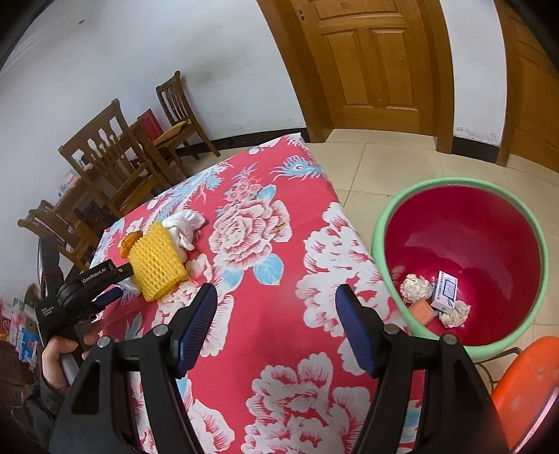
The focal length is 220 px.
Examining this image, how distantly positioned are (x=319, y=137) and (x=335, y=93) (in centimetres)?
35.9

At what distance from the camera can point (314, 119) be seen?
1297 millimetres

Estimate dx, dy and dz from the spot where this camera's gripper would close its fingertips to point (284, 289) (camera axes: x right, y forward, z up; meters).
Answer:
(0.006, 0.069, -0.019)

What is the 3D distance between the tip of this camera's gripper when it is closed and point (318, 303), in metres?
0.065

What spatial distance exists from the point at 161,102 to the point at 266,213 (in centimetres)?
210.2

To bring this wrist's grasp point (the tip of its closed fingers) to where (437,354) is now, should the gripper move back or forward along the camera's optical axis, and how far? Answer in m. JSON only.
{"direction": "back", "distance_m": 0.073}

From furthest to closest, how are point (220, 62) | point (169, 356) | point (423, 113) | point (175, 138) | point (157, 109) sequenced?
1. point (157, 109)
2. point (175, 138)
3. point (220, 62)
4. point (423, 113)
5. point (169, 356)

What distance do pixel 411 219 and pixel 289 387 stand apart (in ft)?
0.877

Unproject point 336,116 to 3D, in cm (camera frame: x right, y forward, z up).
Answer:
(43.8, 139.5, 85.3)

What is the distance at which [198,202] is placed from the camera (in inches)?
14.17

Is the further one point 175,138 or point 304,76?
point 175,138

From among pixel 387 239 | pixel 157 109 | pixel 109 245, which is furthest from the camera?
pixel 157 109

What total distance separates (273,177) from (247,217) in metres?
0.084

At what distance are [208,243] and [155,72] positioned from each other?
7.171ft

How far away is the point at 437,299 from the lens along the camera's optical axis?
29.9 centimetres

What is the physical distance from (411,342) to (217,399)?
171mm

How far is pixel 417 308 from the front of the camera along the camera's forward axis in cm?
31.9

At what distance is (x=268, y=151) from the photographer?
395 mm

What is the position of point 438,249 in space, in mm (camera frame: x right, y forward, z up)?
(301, 319, -34)

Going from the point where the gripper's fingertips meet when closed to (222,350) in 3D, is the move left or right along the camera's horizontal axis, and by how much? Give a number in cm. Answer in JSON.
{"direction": "left", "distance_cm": 5.4}

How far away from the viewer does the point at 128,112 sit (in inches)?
79.70

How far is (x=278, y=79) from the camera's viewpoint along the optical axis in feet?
3.819

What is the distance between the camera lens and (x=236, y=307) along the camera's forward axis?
7.96 inches

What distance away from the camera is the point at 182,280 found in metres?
0.249

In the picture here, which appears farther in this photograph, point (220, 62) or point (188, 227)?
point (220, 62)

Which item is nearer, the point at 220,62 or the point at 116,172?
the point at 116,172

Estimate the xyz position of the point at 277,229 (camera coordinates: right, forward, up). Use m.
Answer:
(-0.001, 0.249, 0.002)
